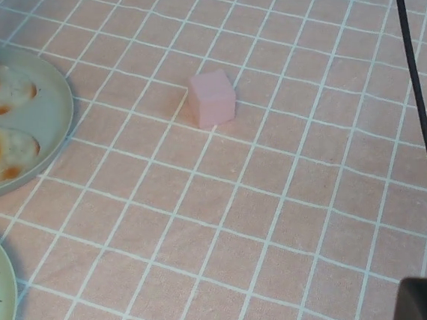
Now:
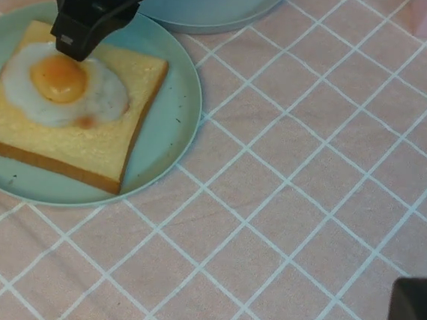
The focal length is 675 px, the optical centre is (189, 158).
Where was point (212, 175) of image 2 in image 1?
out of view
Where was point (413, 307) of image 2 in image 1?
on the gripper
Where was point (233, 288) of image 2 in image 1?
out of view
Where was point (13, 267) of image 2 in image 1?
out of view
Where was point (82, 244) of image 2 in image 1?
out of view
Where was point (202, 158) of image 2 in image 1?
out of view
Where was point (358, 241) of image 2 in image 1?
out of view
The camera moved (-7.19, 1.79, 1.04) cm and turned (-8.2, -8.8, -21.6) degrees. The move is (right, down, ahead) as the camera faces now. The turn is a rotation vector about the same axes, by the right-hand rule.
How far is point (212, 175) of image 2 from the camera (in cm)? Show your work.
Match in image 1: out of view, so can't triangulate
Depth by eye ~ 51.5 cm
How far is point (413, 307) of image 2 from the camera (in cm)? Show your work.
Match in image 1: it moves with the camera, so can't triangulate
Depth by eye ~ 10.2 cm
